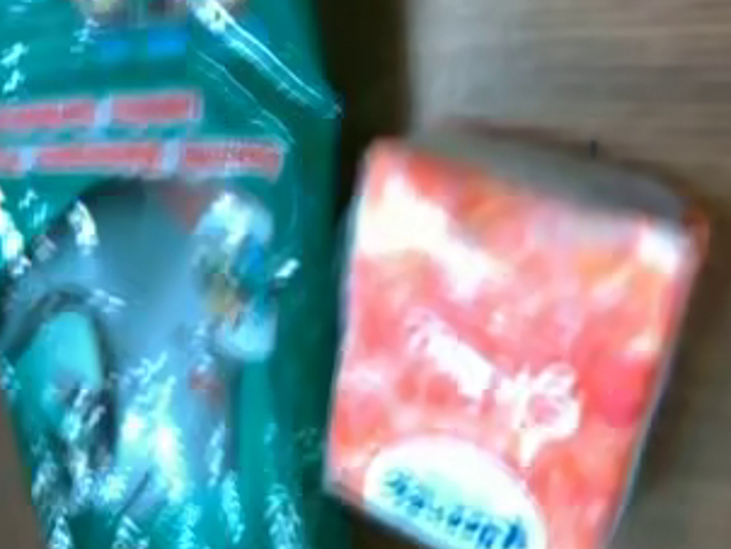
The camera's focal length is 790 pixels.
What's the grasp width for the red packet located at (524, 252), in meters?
0.055 m
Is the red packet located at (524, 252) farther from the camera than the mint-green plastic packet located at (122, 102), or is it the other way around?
The mint-green plastic packet
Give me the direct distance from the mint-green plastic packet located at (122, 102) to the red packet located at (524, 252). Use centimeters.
9.8 cm
